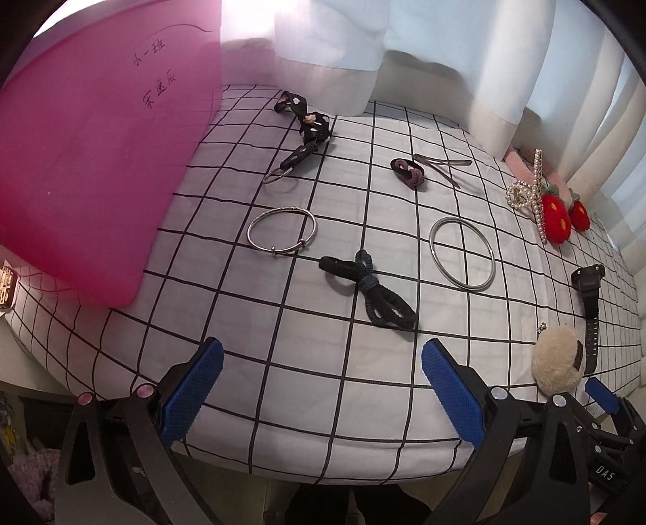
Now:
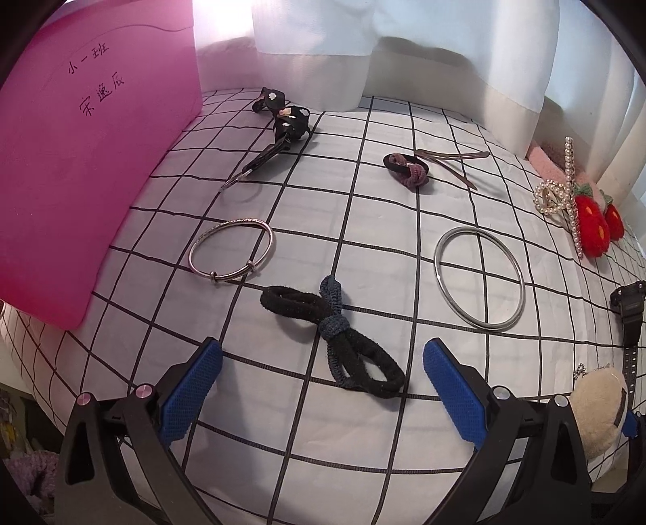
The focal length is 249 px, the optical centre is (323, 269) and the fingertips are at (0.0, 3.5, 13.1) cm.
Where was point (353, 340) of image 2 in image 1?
[382, 292]
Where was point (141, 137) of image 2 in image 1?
[183, 130]
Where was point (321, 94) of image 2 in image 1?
[336, 101]
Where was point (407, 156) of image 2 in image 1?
[407, 160]
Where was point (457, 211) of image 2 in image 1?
[445, 205]
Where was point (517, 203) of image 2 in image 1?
[492, 199]
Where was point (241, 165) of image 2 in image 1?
[276, 161]
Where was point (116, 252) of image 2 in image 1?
[166, 233]
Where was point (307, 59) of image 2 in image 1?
[327, 71]
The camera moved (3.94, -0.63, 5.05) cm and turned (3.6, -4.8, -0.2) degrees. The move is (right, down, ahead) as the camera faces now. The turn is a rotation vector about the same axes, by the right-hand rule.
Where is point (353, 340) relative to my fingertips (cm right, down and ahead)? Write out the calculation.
Same point in image 1: (382, 292)
Lens distortion: small
Corrected for the turn = (382, 292) rotated by (-3.6, 4.8, 0.2) degrees = (405, 309)
Shift in x = 405 - 353 = 52 px
Pixels from centre = 405 - 323 = 82 px
Depth = (focal length * move right - pixels from centre * move ahead) / shift = (249 * 3.94 - 82 * 5.05) / 52 = (981.06 - 414.1) / 52 = 566.96 / 52 = 10.9 cm
Right of the camera = (x - centre x) * depth / focal length = (353 - 323) * 10.9 / 249 = 1.3 cm
Down from the camera = (y - centre y) * depth / focal length = (340 - 269) * 10.9 / 249 = 3.1 cm
From the fingertips = (right, down, depth) - fingertips = (1.3, 3.1, 10.9) - (0.0, 3.5, 13.1) = (1.3, -0.4, -2.2) cm
Would closing now pinch that exact spot? yes
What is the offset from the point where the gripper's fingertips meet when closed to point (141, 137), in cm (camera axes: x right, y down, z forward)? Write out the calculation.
Same point in image 1: (183, 130)
Lens distortion: too large to triangulate
Depth ≈ 14.3 cm
Right of the camera ≈ -15.2 cm
Down from the camera ≈ -11.0 cm
From the fingertips = (right, down, depth) - fingertips = (-15.2, -11.0, 14.3) - (0.0, 3.5, 13.1) = (-15.2, -14.5, 1.2) cm
Would closing now pinch that exact spot? no
